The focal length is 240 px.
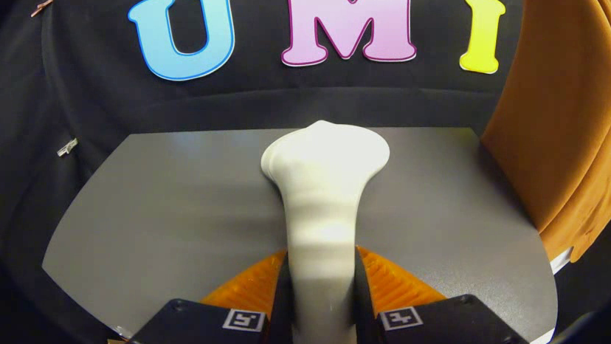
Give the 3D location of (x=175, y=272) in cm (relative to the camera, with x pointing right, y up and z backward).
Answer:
(-10.7, -9.6, -16.1)

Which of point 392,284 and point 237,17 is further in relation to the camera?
point 237,17

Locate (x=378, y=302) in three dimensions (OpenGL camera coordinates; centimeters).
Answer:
(2.9, -6.5, -8.5)

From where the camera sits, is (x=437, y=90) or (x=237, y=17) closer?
(x=237, y=17)

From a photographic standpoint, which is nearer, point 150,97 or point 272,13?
point 272,13

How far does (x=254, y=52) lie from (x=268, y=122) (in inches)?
8.87

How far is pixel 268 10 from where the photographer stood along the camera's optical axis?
0.43 meters

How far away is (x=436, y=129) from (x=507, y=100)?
0.335ft

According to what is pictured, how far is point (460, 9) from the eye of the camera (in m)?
0.39

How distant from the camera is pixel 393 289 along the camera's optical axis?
9.4cm

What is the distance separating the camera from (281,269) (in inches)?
4.89

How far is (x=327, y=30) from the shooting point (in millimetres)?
469

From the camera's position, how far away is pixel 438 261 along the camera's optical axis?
0.15m

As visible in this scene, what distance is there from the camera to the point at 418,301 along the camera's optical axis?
80 mm

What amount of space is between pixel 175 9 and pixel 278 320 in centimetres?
68.6

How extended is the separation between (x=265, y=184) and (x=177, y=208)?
0.09 m

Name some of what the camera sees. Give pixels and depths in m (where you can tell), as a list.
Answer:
- black cloth wall (68,97)
- orange-brown fabric garment (569,119)
- flat grey bench (170,223): 0.198 m

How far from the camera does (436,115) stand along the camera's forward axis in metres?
0.64
